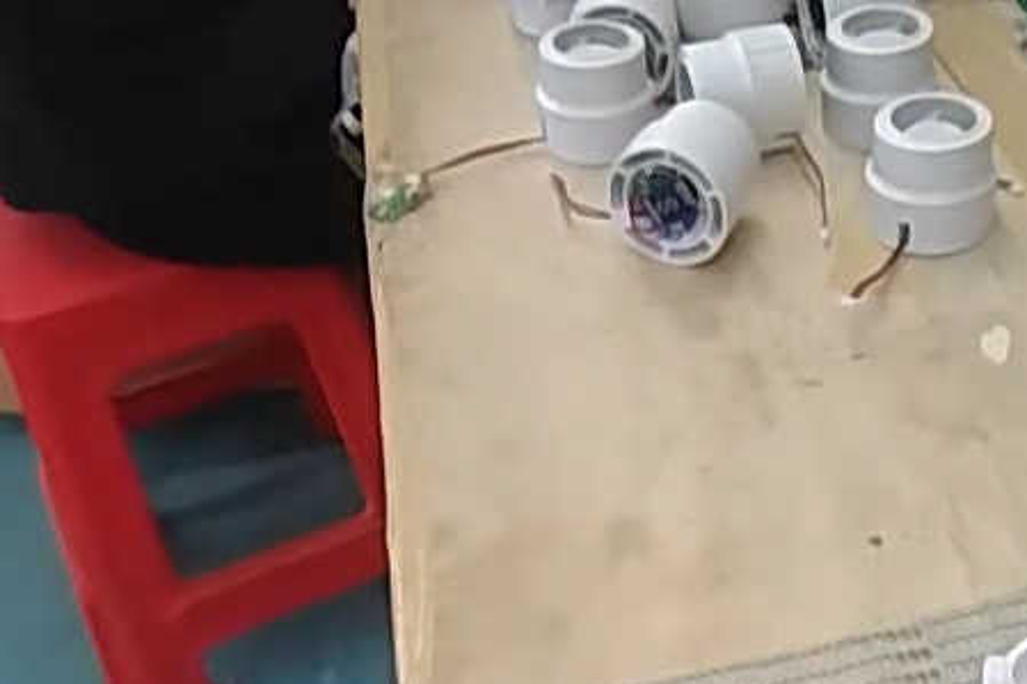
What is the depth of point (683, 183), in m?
0.548
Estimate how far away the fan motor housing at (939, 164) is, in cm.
56.1
